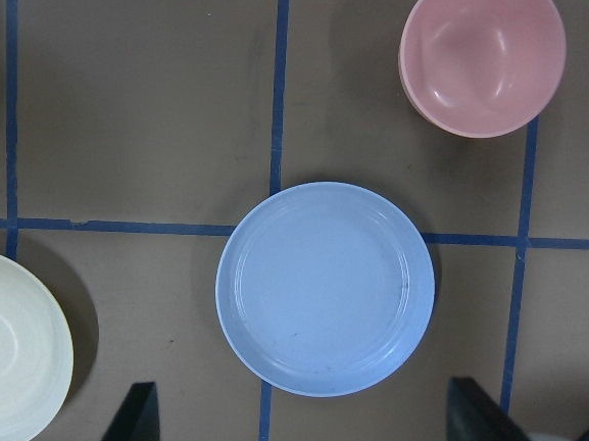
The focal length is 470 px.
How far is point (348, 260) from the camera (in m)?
0.454
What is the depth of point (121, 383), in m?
0.465
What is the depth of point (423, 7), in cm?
39.3
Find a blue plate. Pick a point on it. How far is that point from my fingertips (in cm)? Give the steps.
Where the fingertips would meet: pixel (299, 390), depth ≈ 16.0 cm
Blue plate: pixel (325, 287), depth ≈ 45.6 cm
Forward = object depth - fingertip depth = 45.6 - 16.0 = 29.6 cm
Right of the fingertips ≈ 4.6 cm
Down from the fingertips ≈ 0.8 cm
Straight-line distance = sqrt(forward^2 + right^2 + down^2) = sqrt(29.6^2 + 4.6^2 + 0.8^2) = 30.0 cm
